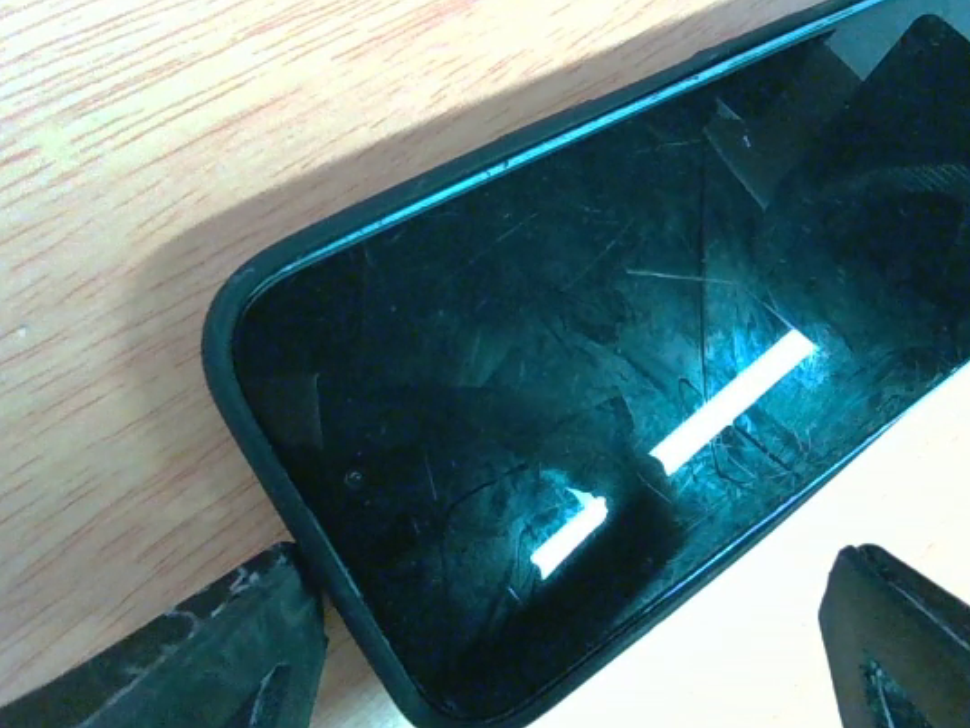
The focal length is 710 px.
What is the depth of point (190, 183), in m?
0.09
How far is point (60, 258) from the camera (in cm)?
8.7
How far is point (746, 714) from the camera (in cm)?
13.7
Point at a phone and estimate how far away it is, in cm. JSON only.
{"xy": [632, 357], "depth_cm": 11.1}
